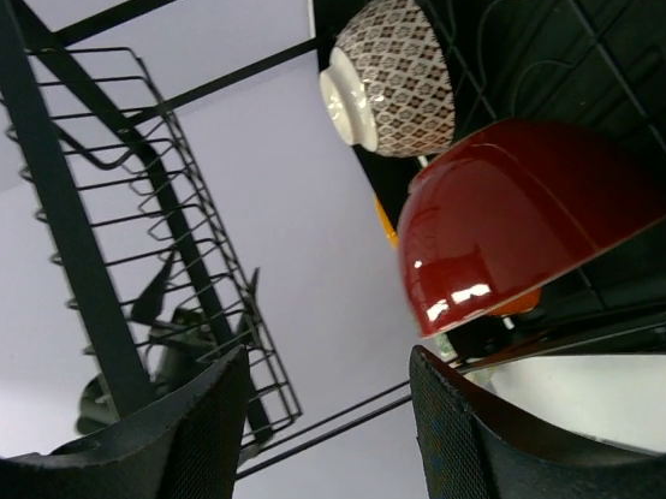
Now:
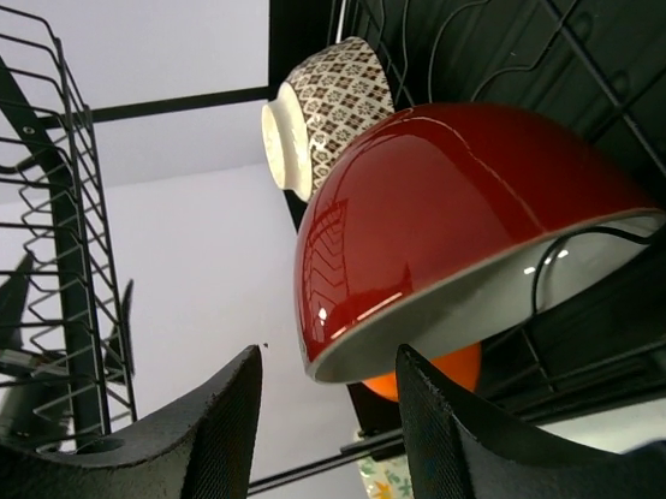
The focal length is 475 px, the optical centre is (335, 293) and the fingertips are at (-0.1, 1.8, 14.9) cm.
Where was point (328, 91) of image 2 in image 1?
[383, 59]
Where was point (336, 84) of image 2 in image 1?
[389, 50]
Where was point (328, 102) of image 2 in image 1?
[384, 69]
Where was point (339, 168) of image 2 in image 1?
[427, 186]
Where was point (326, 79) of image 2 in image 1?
[379, 46]
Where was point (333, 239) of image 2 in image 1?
[427, 244]
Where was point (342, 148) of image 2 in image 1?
[402, 109]
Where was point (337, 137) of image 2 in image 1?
[396, 100]
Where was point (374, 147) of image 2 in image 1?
[455, 169]
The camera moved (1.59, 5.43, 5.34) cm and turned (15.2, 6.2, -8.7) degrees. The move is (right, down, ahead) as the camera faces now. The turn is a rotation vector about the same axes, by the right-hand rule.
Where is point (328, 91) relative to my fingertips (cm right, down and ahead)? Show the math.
Same point in image 1: (383, 59)
Lens distortion: small
Without the rotation = (383, 59) rotated by (-15.2, -6.2, 8.7) degrees = (352, 206)
Parallax in y = 206 - 91 = 115 px
Pixels from centre = 206 - 293 = -87 px
Depth = (focal length * move down - pixels from centre * move ahead) / parallax = (475 * 5.43 - (-87) * 5.34) / 115 = (2579.25 - (-464.58)) / 115 = 3043.83 / 115 = 26.5 cm
Right of the camera = (x - centre x) * depth / focal length = (328 - 335) * 26.5 / 475 = -0.4 cm
Down from the camera = (y - centre y) * depth / focal length = (91 - 293) * 26.5 / 475 = -11.3 cm
Offset = (right, down, depth) - fingertips = (-0.4, -11.3, 26.5) - (-0.1, 1.8, 14.9) = (-0.3, -13.1, 11.6) cm
Between the fingers? no
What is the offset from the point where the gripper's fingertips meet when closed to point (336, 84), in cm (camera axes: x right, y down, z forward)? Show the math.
Same point in image 1: (389, 50)
Lens distortion: small
Without the rotation = (389, 50) rotated by (-15.2, -6.2, 8.7) degrees = (358, 200)
Parallax in y = 200 - 84 = 116 px
Pixels from centre = 200 - 293 = -93 px
Depth = (focal length * move down - pixels from centre * move ahead) / parallax = (475 * 5.43 - (-93) * 5.34) / 116 = (2579.25 - (-496.62)) / 116 = 3075.87 / 116 = 26.5 cm
Right of the camera = (x - centre x) * depth / focal length = (336 - 335) * 26.5 / 475 = 0.1 cm
Down from the camera = (y - centre y) * depth / focal length = (84 - 293) * 26.5 / 475 = -11.7 cm
Offset = (right, down, depth) - fingertips = (0.1, -11.7, 26.5) - (-0.1, 1.8, 14.9) = (0.2, -13.5, 11.6) cm
Between the fingers? no
